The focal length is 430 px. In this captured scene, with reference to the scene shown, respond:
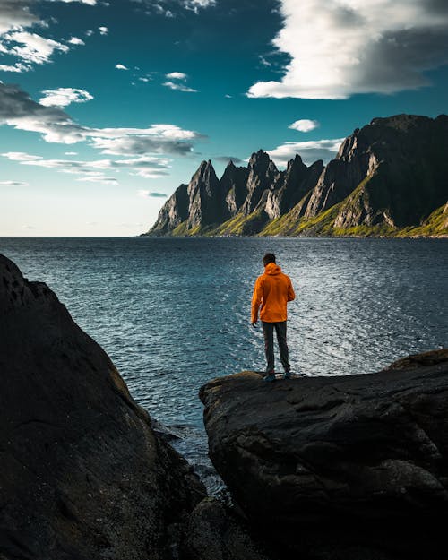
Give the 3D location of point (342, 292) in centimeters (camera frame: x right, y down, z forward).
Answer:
(1753, 185, 6397)

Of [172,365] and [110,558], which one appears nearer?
[110,558]

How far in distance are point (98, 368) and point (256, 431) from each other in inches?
207

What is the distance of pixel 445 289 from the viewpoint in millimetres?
63406

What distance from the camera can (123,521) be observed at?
32.0 feet

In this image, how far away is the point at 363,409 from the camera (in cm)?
1000

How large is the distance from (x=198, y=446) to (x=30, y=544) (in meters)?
11.0

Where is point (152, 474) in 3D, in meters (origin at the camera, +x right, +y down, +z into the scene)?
(-1.93, 5.27, 11.74)

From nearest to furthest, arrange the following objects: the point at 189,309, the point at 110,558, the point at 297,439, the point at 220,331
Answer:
1. the point at 110,558
2. the point at 297,439
3. the point at 220,331
4. the point at 189,309

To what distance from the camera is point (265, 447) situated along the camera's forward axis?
11.1 meters

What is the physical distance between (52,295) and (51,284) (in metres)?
64.2

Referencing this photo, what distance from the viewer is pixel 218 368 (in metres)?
29.4

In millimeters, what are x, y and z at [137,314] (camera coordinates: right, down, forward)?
(-9632, 3793, 48250)

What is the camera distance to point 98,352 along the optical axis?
1420 cm

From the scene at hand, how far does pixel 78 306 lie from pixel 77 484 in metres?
44.5

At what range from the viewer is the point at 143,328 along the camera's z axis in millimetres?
41375

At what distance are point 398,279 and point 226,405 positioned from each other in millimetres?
72356

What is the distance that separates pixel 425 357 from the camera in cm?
1363

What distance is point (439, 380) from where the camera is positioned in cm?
1000

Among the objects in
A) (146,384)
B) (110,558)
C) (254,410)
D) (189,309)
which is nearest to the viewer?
(110,558)

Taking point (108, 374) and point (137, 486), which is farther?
point (108, 374)

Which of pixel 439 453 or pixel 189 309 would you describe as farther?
pixel 189 309

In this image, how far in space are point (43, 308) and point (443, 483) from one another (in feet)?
36.6
